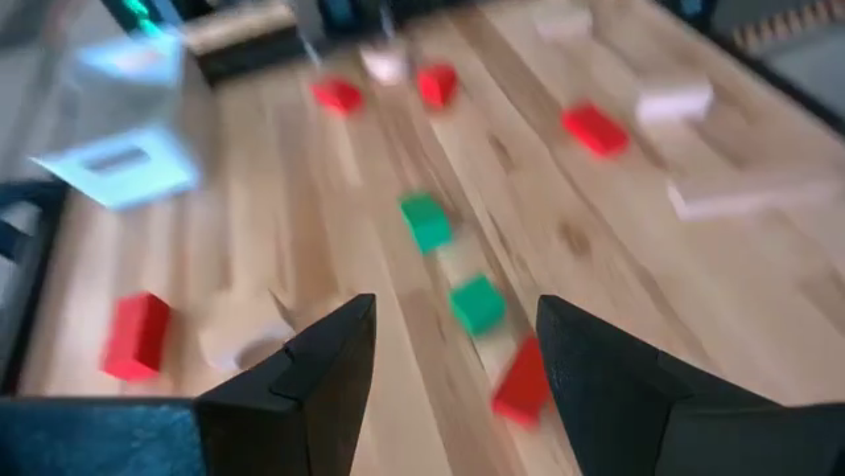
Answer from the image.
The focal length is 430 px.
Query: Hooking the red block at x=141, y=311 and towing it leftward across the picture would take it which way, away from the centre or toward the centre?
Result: away from the centre
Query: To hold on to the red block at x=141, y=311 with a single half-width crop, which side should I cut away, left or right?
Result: right
